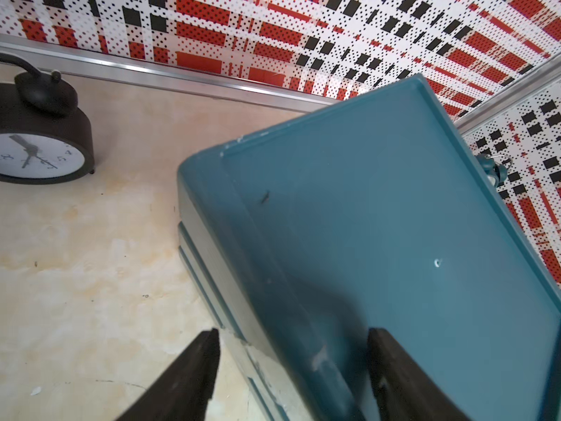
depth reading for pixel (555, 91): 19 in
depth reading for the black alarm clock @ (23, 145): 8 in
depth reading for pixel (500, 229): 6 in
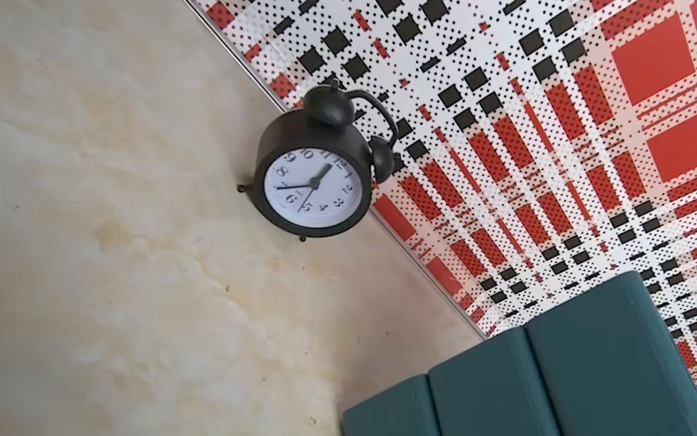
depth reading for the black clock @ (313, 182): 15 in
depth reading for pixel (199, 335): 12 in
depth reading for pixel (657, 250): 23 in
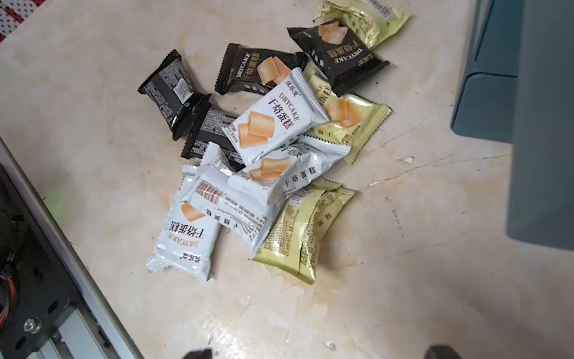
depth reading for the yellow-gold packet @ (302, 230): 9 in
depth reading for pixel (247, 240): 10 in
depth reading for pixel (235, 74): 12 in
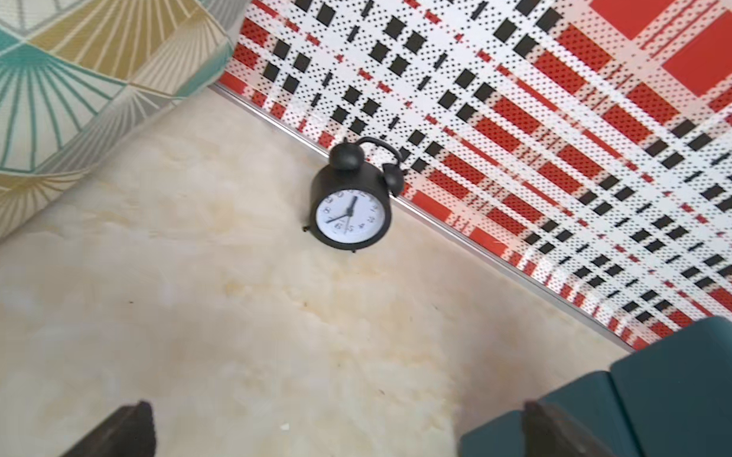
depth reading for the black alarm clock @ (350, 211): 16 in
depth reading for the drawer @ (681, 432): 9 in
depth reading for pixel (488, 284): 23 in
